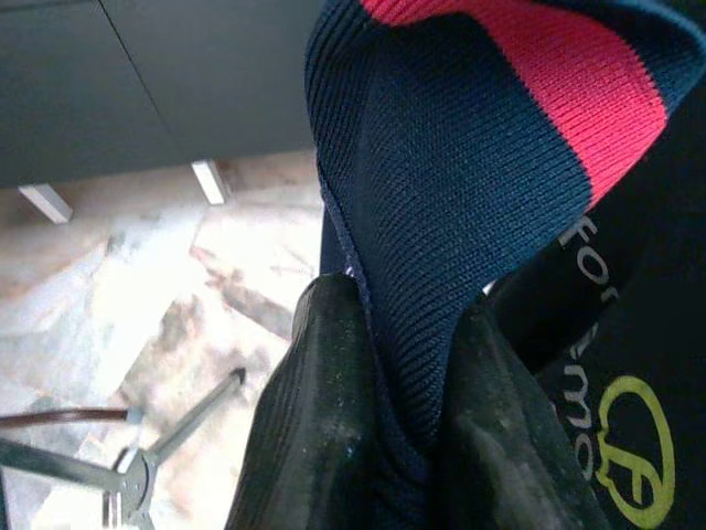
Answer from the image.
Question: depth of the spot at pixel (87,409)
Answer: 0.749 meters.

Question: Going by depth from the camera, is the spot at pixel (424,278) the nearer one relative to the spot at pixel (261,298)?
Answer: Yep.

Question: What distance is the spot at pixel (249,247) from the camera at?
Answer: 0.994 meters.

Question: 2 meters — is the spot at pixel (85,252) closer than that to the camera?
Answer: Yep.

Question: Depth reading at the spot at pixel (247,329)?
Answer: 0.890 meters.

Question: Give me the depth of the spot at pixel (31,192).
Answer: 0.968 meters.

